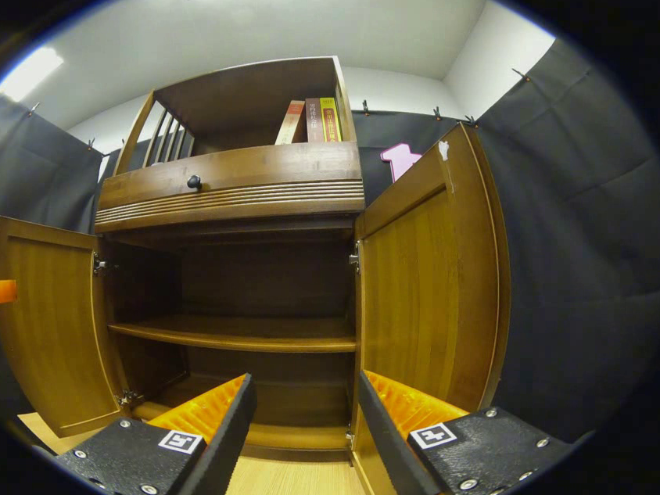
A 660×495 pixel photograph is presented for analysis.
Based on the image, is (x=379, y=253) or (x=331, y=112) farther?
(x=331, y=112)

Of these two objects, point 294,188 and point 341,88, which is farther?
point 341,88

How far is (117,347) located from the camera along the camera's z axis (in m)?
0.392

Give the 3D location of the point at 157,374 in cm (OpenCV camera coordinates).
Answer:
(-51.3, 44.1, 53.5)

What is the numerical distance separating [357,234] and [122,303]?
0.577 meters

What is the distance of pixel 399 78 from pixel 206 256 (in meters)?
2.153

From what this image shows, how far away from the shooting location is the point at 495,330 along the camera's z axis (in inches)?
3.84

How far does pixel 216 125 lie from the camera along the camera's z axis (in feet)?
2.625

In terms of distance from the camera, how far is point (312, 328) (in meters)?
0.533

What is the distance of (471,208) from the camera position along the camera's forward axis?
0.123 m

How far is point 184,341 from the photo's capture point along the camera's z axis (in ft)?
1.243

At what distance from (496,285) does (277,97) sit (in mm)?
858

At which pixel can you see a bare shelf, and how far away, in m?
(240, 334), 0.458 m

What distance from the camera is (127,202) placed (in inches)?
14.92

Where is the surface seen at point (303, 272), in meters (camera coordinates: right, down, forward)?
(-0.082, 0.090, 0.785)

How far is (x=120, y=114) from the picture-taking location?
1122 millimetres

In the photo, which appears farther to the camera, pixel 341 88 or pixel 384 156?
pixel 384 156

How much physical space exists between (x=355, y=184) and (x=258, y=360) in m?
0.723
